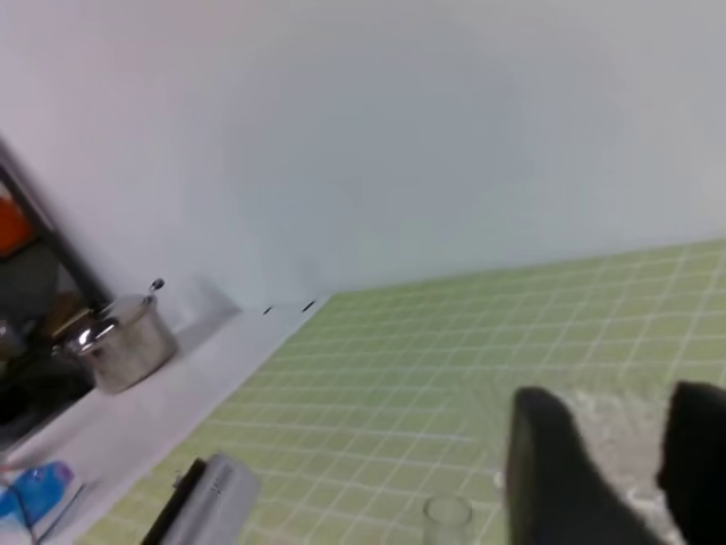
What's the camera depth reading for the metal pot @ (119, 342)?
(1) 78 cm (2) 43 cm (3) 23 cm (4) 144 cm

4

If I drew a straight line from the surface at (76, 528) to the metal pot @ (119, 342), how long would it be?
(1) 34 cm (2) 83 cm (3) 54 cm

3

the depth at the surface at (289, 337)?
(1) 174 cm (2) 60 cm (3) 122 cm (4) 85 cm

3

Camera-to-surface at (328, 33) range?
(1) 324 cm (2) 98 cm (3) 178 cm

2

Depth to the surface at (396, 151), please.
(1) 192 cm (2) 102 cm

2

